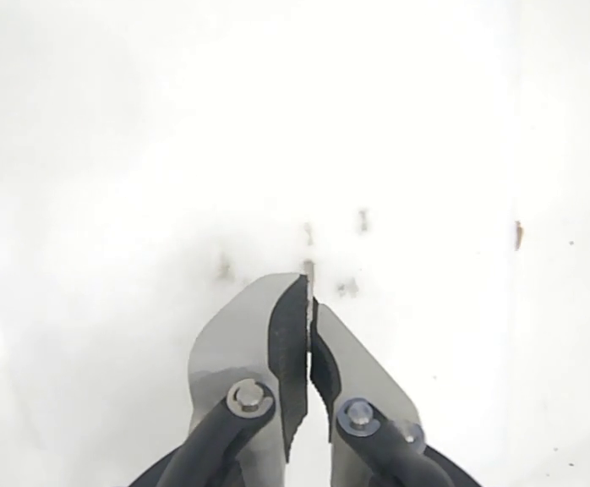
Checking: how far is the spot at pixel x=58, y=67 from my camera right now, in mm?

approx. 123mm

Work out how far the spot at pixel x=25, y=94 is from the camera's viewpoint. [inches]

approx. 4.7in

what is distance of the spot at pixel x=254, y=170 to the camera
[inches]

approx. 5.7in

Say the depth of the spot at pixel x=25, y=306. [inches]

approx. 4.9in

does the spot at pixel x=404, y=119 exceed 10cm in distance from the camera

yes

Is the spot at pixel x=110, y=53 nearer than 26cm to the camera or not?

yes

